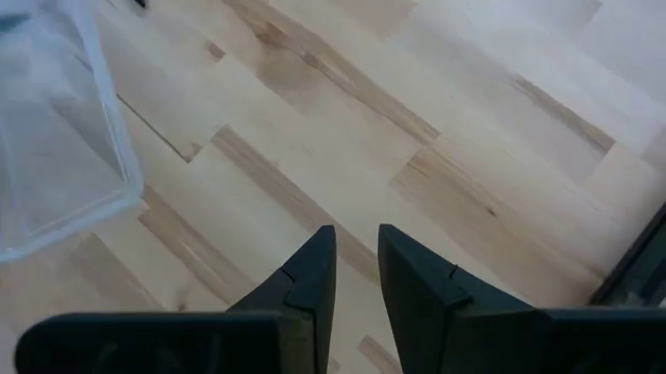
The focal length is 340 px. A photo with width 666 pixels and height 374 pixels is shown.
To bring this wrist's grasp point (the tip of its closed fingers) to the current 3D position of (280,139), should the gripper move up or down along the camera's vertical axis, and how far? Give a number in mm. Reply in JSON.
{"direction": "up", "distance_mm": 55}

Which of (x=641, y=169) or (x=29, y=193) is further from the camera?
(x=29, y=193)

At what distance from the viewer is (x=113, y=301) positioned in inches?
9.88

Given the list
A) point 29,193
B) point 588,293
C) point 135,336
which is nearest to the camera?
point 135,336

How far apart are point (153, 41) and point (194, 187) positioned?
138 mm

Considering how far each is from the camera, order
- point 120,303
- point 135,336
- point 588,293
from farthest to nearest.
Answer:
point 120,303 > point 588,293 > point 135,336

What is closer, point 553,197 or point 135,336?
point 135,336

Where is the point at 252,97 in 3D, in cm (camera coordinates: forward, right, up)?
(27.2, -6.3, 7.2)

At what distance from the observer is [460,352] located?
0.189 feet

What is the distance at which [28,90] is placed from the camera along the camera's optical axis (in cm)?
29.1

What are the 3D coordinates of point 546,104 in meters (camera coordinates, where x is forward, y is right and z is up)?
(0.252, 0.162, 0.061)

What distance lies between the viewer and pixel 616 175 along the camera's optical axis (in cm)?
23.8

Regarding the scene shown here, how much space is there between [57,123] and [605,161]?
1.414 feet

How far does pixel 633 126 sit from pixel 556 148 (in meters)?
0.058

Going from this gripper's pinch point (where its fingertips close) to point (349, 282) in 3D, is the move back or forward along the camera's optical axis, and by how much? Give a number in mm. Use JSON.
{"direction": "forward", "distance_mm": 131}

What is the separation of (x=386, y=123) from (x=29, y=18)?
1.101 feet

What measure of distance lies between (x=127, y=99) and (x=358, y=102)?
0.193 meters

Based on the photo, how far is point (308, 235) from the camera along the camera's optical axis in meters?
0.248

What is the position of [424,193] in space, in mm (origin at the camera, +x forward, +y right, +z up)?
(247, 68, -6)

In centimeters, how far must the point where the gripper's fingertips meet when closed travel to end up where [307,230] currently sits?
14.3

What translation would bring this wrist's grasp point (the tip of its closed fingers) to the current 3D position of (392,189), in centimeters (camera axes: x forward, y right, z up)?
(14.0, 3.5, 1.6)

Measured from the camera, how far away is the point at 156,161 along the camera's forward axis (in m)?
0.269

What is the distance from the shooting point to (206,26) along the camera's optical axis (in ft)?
0.946

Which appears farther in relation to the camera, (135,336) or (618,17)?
(618,17)

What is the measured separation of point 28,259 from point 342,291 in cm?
24.7

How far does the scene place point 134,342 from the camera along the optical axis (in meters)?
0.034

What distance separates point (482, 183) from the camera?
0.245 meters
